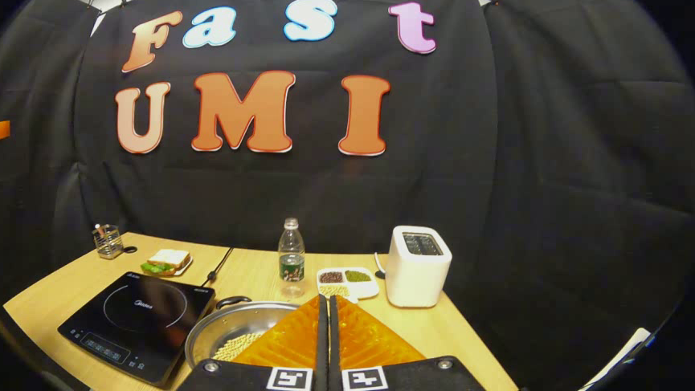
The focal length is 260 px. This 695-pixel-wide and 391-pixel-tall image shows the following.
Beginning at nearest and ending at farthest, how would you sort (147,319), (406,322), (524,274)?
(147,319)
(406,322)
(524,274)

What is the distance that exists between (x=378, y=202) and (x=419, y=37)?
736 millimetres

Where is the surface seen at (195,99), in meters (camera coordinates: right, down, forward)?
(-0.525, -0.378, 0.722)

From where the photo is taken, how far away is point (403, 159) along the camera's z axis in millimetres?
882

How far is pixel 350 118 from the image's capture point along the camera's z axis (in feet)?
2.692

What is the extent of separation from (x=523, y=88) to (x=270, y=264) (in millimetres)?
1112

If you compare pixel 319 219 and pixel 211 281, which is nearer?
pixel 211 281

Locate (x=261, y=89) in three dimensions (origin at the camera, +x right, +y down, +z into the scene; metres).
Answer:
(-0.277, -0.395, 0.742)

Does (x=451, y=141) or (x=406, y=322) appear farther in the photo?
(x=451, y=141)

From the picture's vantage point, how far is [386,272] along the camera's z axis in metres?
0.660

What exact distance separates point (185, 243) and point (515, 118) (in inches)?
51.52

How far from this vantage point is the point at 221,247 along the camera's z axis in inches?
30.89

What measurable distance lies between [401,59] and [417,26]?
7.92 inches

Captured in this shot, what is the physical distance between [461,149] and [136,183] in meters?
1.273

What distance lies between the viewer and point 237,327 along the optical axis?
0.387 meters

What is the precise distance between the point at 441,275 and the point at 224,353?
468 millimetres

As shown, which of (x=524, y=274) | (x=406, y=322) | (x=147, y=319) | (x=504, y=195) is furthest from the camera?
(x=504, y=195)

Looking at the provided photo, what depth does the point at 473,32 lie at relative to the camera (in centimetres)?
77.2

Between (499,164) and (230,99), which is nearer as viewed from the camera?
(230,99)

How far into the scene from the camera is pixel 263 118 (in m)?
0.768

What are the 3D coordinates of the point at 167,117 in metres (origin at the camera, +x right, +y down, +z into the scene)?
(-0.649, -0.318, 0.721)

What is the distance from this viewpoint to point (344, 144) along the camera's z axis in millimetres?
843

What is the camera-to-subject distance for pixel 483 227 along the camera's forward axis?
3.074 feet
